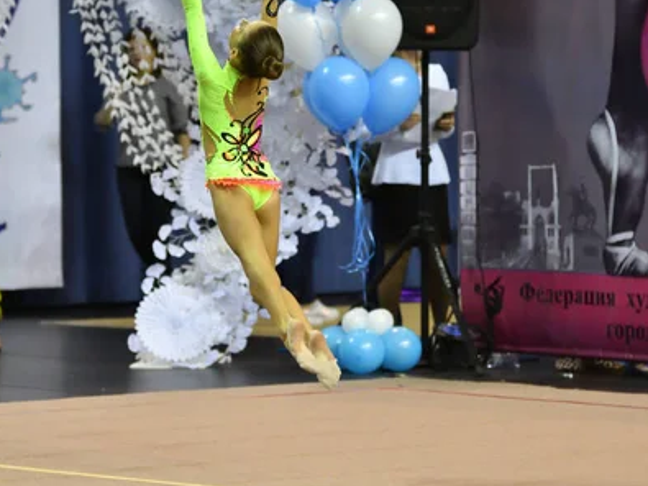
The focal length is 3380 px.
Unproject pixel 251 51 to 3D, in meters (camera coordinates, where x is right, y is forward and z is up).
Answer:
(-0.25, 11.62, 0.66)

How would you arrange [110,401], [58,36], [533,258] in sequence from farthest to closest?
[58,36], [533,258], [110,401]

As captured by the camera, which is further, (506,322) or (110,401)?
(506,322)

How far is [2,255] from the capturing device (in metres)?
23.1

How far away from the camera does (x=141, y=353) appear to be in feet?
56.6

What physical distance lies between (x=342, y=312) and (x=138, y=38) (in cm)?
527

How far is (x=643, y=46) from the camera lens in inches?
636

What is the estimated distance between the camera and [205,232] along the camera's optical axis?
56.8 ft

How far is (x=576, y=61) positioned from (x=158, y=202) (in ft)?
21.2

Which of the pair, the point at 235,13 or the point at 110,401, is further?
the point at 235,13

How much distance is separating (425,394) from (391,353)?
162 centimetres

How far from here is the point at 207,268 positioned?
56.3 feet

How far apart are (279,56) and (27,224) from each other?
11.8 m

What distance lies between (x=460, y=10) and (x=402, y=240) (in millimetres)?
1445

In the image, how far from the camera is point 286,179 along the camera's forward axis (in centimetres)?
1726

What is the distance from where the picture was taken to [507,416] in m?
13.6

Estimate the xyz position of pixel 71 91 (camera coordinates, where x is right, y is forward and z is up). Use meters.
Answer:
(-1.82, 24.30, 1.09)

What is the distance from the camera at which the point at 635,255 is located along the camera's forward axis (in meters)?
16.2

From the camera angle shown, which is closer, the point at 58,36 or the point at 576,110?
the point at 576,110

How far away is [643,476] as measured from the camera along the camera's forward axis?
1064 centimetres

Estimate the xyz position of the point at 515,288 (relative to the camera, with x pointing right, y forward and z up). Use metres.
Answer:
(0.97, 17.13, -0.23)

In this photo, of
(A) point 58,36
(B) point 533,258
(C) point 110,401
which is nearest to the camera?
(C) point 110,401

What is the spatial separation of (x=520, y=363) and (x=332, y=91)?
2.61m
